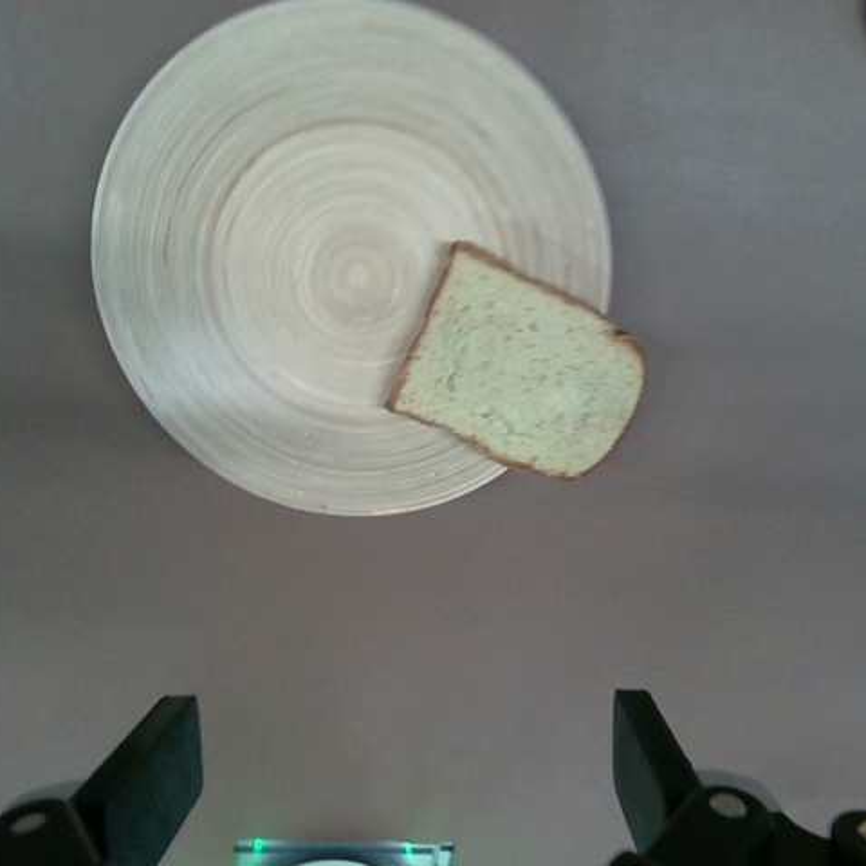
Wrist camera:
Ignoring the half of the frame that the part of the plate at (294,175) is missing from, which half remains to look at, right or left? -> left
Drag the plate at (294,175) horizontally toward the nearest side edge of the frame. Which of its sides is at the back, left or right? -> right
